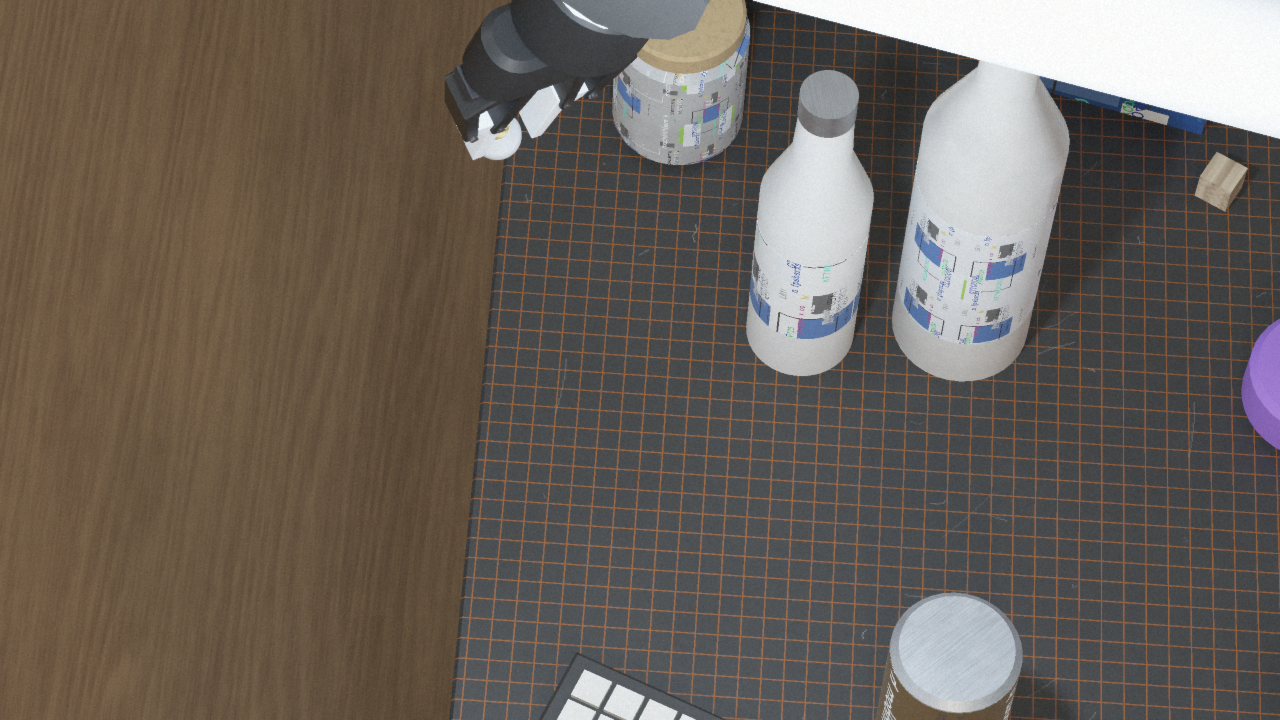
the bottle at (979, 223) z-depth: 1.95 m
the cube at (1221, 181) z distance from camera: 2.14 m
the surface at (1145, 82)-to-jar at (687, 89) depth gap: 0.49 m
closest between the surface at (194, 331) and the surface at (638, 57): The surface at (638, 57)
